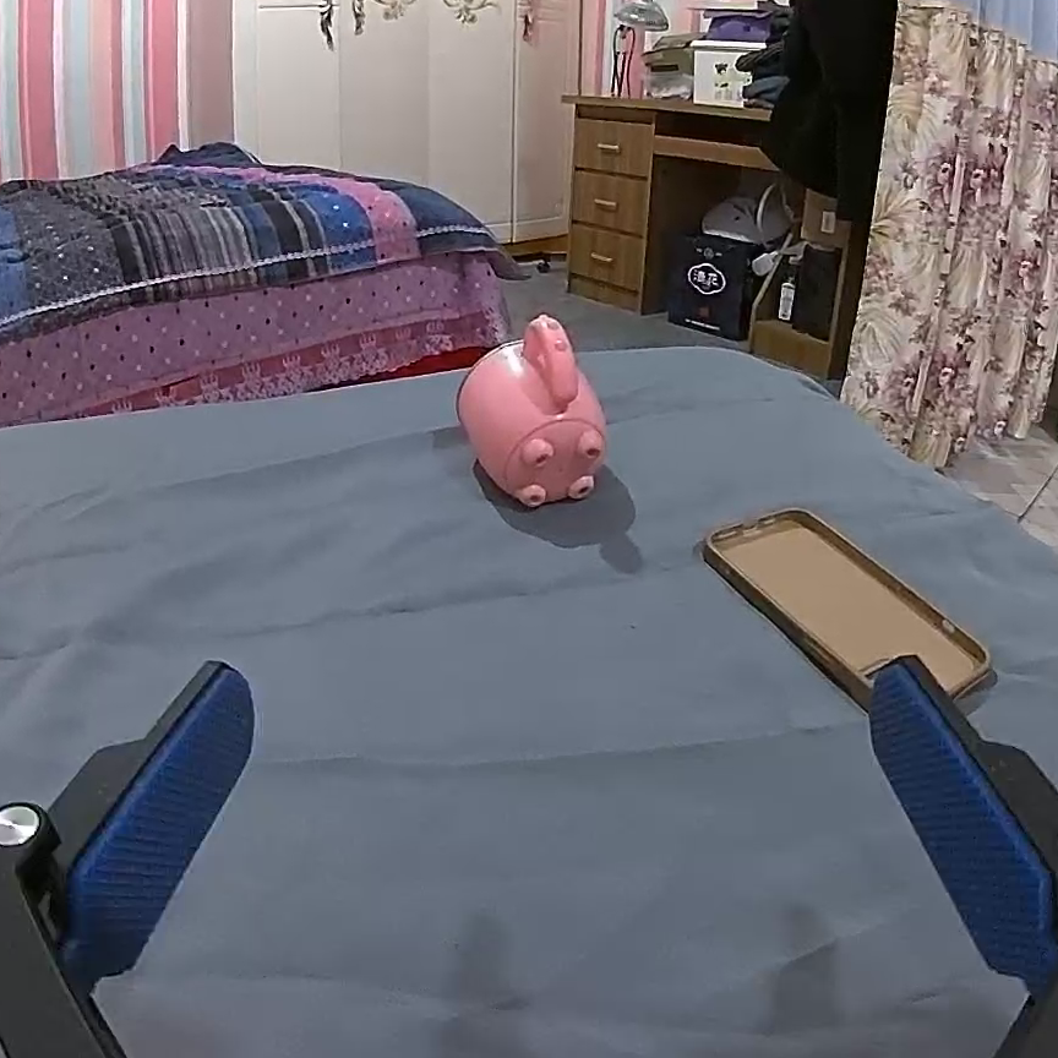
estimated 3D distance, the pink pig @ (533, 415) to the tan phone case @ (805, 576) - 16 cm
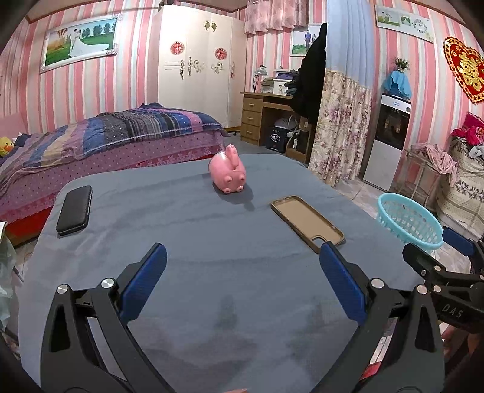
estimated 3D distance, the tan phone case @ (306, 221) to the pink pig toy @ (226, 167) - 19 cm
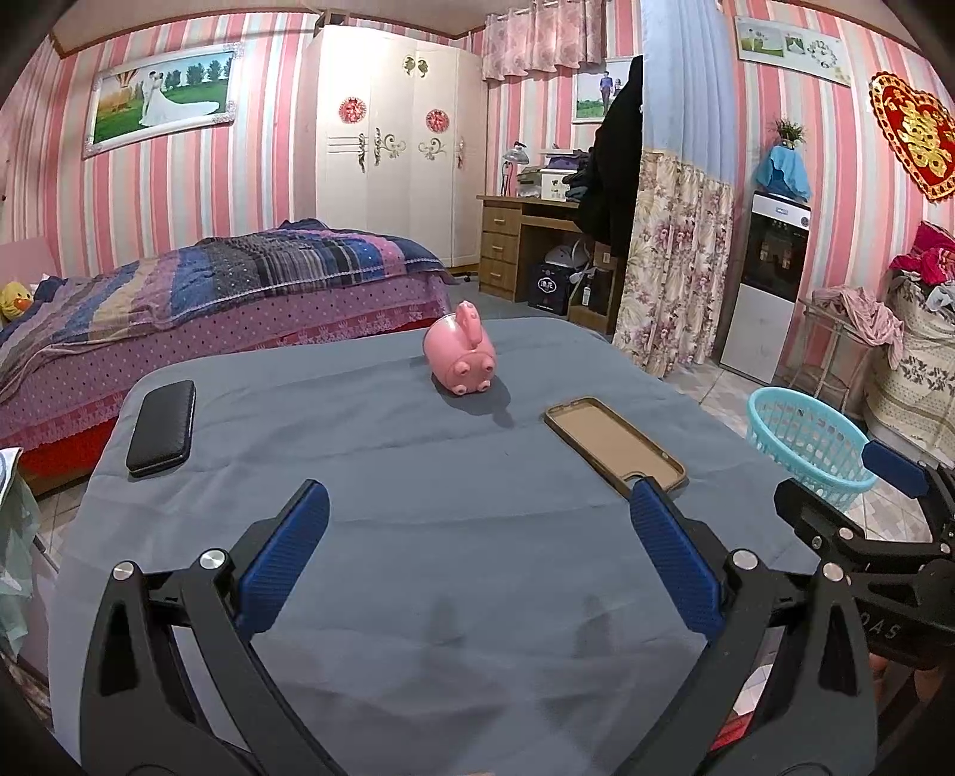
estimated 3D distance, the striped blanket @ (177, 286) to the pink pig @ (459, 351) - 108 cm
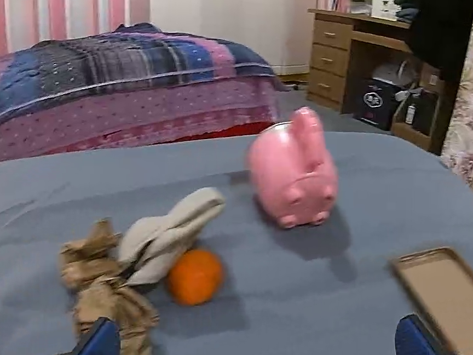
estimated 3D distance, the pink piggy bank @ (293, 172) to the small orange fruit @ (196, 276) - 11 cm
